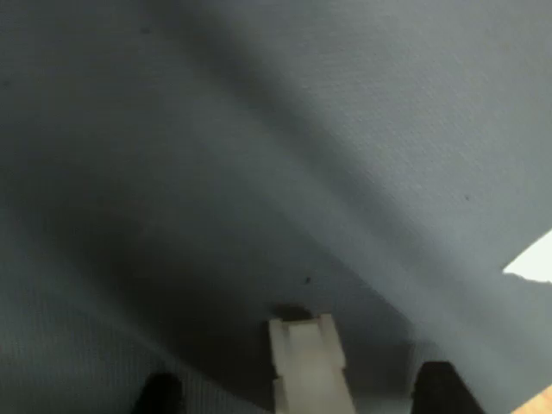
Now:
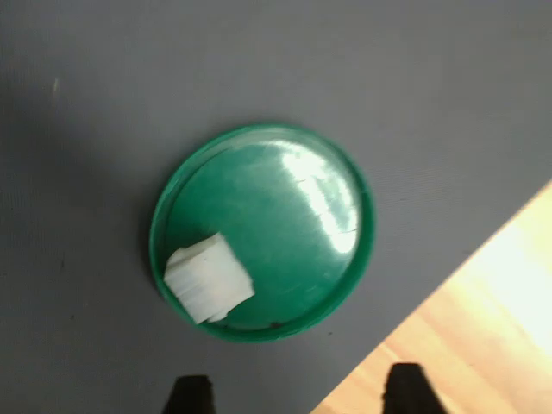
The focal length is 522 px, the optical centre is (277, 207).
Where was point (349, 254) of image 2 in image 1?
out of view
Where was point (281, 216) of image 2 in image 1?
out of view
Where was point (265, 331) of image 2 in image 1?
out of view
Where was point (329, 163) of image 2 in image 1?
out of view
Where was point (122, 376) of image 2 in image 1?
out of view
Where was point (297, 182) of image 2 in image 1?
out of view
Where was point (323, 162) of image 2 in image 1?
out of view
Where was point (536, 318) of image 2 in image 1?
out of view
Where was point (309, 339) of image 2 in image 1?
out of view
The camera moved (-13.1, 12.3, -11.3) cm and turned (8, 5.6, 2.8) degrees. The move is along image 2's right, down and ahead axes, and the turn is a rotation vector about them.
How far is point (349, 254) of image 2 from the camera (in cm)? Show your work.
Same point in image 1: out of view, so can't triangulate
Estimated depth ≈ 22.0 cm
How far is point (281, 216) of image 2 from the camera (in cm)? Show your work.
Same point in image 1: out of view, so can't triangulate
Estimated depth ≈ 20.8 cm
